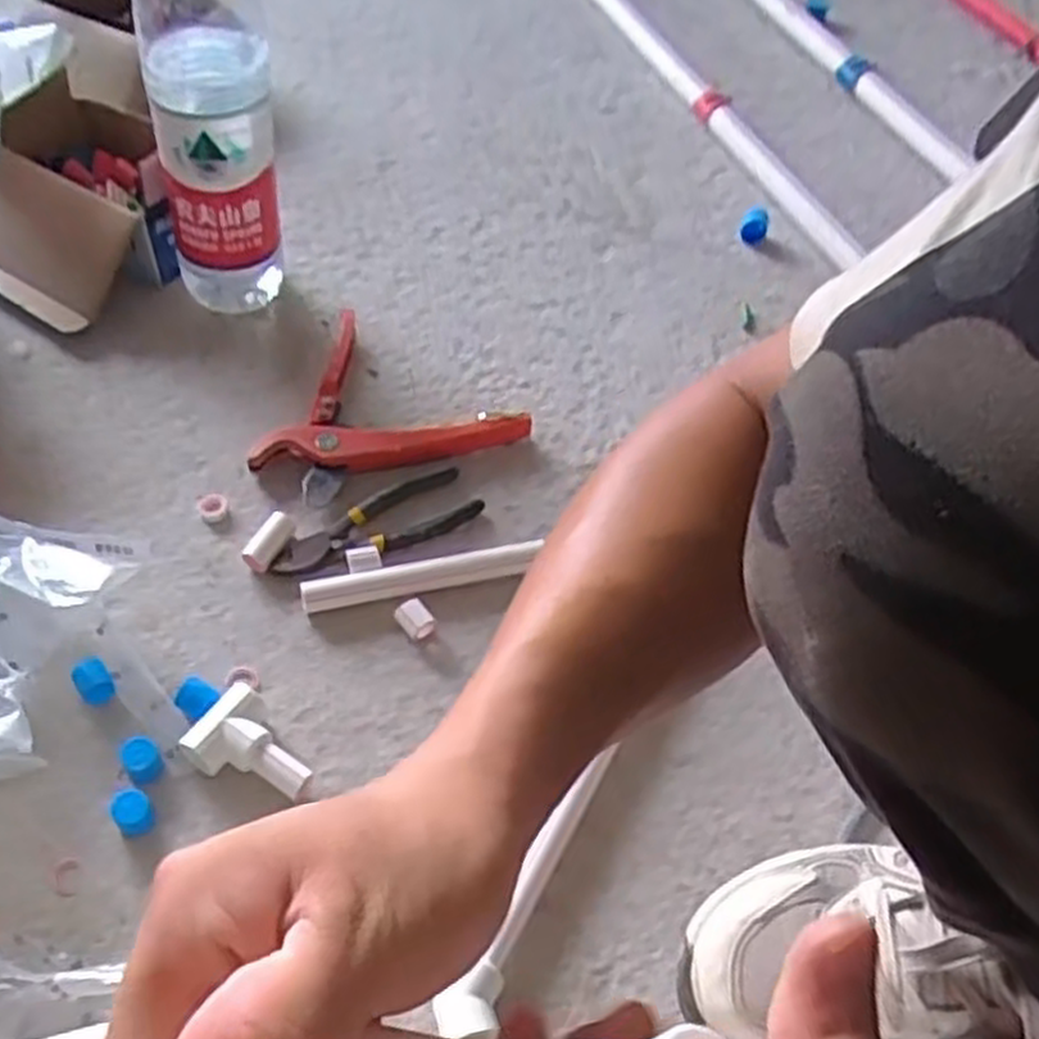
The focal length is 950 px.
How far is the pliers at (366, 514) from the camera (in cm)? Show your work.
Edge pixels: (267, 571), (479, 501)
True span across the line of sight ≈ 15.9 cm
Span in the image = √((479 - 267)² + (571 - 501)²) = 223 px
Depth = focal length · true span / span in the image = 950 · 15.9 / 223 = 67.7 cm
